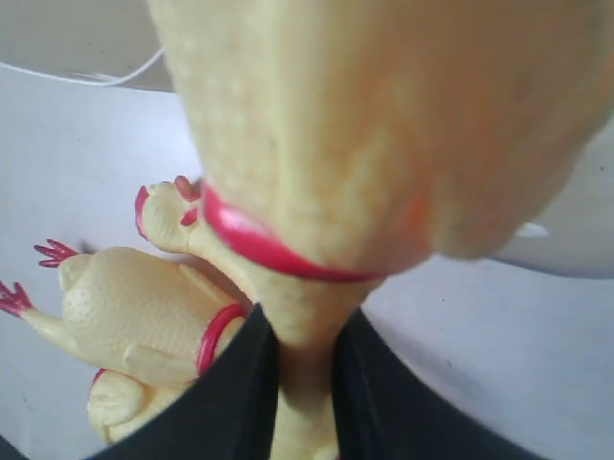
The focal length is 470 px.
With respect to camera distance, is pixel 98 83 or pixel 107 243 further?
pixel 107 243

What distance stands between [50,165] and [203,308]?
25.8 centimetres

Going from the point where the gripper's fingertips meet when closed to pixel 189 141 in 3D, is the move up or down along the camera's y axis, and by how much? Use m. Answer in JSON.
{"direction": "up", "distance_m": 0.086}

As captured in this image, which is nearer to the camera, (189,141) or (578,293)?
(578,293)

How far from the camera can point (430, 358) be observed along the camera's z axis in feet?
0.94

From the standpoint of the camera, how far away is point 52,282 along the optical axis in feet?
1.57

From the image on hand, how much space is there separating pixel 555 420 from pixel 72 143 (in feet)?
1.43

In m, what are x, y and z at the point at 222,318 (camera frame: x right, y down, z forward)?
(-0.055, 0.072, 0.314)

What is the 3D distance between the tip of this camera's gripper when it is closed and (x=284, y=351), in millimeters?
24

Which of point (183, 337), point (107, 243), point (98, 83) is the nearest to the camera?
point (98, 83)

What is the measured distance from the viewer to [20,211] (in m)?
0.50

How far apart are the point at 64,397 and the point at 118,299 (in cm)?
24.7

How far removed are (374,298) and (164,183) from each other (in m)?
0.18

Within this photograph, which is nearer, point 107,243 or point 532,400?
point 532,400

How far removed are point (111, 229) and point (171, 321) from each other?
0.15 m

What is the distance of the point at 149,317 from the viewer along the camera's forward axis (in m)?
0.31

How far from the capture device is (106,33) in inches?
12.14

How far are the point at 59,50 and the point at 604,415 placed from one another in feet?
1.17

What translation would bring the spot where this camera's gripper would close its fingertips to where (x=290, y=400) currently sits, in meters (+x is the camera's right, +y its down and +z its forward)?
(-0.003, 0.011, -0.013)

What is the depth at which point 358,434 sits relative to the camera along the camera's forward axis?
0.245ft

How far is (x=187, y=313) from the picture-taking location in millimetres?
313

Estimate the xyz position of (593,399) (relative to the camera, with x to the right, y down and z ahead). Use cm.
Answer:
(14.8, 9.7, 24.5)

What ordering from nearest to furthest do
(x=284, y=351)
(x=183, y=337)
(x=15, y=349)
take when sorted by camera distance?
(x=284, y=351) → (x=183, y=337) → (x=15, y=349)

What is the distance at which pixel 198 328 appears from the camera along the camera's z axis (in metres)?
0.31

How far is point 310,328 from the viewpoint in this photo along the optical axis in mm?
87

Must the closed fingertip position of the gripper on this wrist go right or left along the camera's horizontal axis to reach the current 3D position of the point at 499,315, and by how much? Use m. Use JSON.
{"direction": "right", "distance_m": 0.108}

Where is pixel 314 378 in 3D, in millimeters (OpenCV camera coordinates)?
(2, 36, 101)
